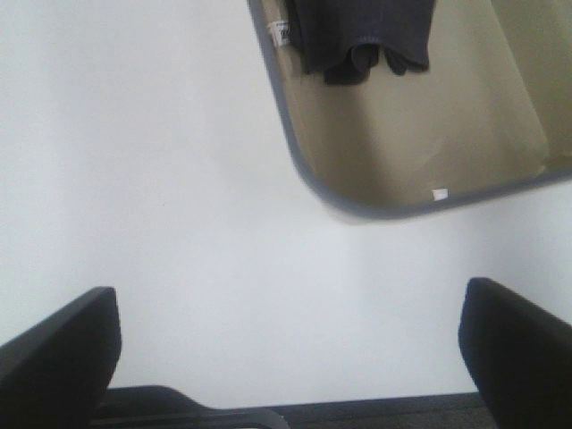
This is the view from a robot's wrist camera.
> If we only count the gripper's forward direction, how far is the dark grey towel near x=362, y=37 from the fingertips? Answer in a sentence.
Depth-wise, along the approach, the dark grey towel near x=362, y=37 lies in front of the fingers by 30.9 centimeters.
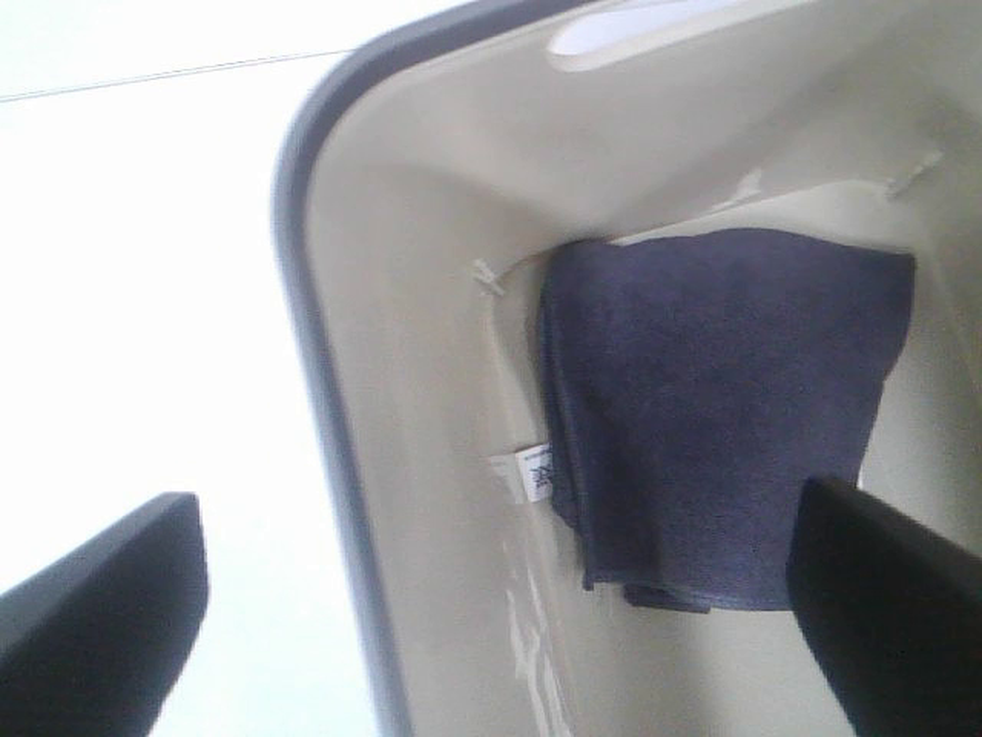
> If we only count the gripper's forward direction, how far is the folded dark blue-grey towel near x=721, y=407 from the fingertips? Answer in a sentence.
Depth-wise, along the approach, the folded dark blue-grey towel near x=721, y=407 lies in front of the fingers by 19.9 centimeters.
